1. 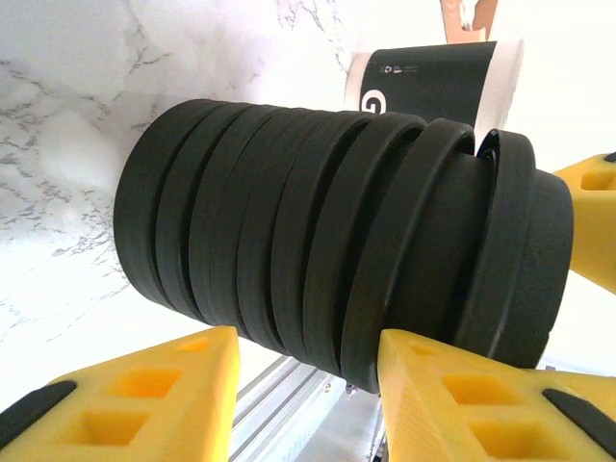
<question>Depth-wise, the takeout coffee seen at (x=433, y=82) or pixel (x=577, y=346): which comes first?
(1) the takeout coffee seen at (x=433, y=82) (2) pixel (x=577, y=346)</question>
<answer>1</answer>
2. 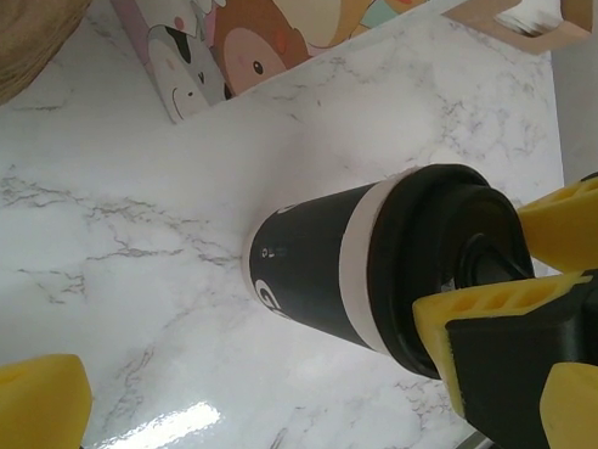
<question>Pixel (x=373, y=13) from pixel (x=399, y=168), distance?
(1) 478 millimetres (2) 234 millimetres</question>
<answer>2</answer>
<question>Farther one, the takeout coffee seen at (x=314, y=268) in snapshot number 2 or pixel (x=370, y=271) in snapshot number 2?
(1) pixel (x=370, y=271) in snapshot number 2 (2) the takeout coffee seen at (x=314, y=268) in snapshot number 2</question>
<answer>2</answer>
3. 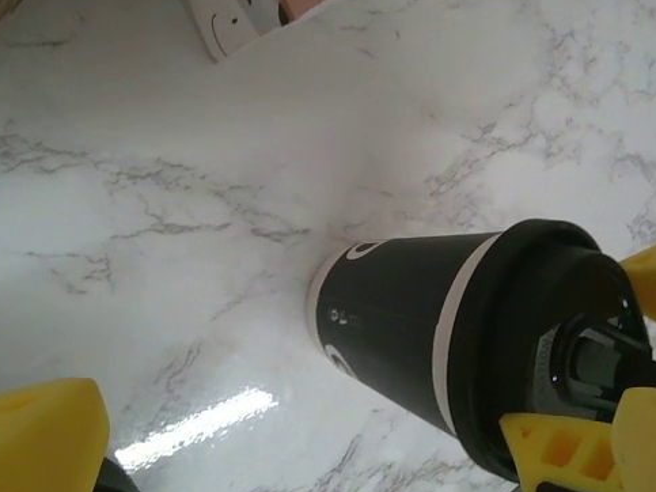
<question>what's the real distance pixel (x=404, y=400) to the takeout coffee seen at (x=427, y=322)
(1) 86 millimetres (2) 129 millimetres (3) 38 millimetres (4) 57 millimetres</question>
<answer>3</answer>
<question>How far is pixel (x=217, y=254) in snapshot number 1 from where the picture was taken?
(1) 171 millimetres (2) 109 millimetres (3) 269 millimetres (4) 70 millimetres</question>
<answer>2</answer>
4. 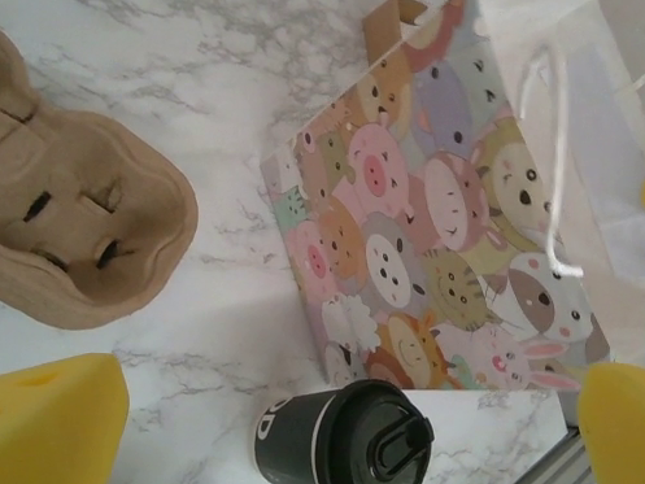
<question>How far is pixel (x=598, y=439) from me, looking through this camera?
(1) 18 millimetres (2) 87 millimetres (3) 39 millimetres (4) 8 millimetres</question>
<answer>2</answer>
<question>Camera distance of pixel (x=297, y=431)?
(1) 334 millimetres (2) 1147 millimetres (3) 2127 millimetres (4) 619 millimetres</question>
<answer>1</answer>
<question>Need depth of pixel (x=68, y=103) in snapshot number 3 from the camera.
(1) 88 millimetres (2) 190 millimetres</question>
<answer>2</answer>
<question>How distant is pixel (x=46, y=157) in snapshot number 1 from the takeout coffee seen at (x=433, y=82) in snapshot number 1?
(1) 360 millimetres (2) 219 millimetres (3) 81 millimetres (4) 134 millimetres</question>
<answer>2</answer>
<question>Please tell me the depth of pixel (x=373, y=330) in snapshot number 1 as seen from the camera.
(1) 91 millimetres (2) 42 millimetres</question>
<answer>1</answer>
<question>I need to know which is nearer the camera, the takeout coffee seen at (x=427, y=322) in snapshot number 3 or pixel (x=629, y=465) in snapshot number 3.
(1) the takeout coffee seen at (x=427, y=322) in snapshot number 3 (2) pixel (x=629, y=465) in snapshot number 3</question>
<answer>2</answer>
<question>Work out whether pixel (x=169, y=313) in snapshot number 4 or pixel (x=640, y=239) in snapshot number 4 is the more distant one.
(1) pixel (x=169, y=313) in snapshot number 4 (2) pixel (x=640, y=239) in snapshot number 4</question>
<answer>1</answer>
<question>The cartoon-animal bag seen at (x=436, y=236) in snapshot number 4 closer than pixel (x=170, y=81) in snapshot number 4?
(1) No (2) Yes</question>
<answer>2</answer>
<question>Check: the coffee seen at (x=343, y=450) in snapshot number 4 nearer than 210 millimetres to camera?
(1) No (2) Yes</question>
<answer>1</answer>
